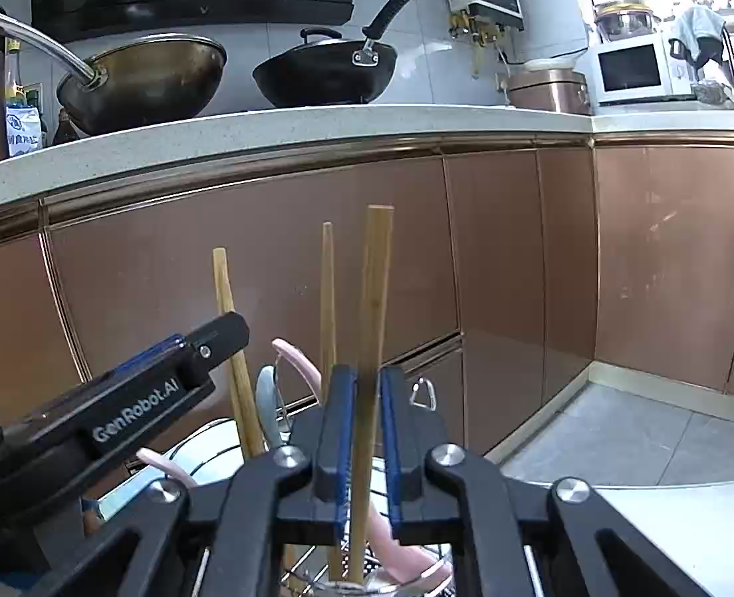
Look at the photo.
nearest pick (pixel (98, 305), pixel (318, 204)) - pixel (98, 305)
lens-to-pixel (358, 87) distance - 73 centimetres
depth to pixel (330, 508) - 7 centimetres
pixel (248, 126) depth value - 42 centimetres
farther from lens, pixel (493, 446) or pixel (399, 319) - pixel (493, 446)
